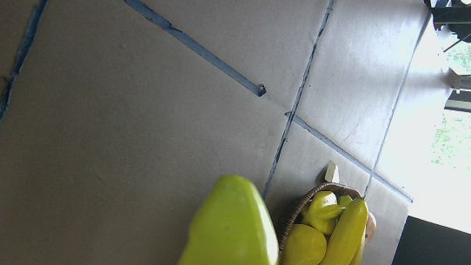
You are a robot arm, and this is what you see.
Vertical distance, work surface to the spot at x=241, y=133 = 0.0 in.
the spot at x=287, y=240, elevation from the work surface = 1.6 in.
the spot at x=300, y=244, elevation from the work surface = 2.3 in.
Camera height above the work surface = 12.8 in.
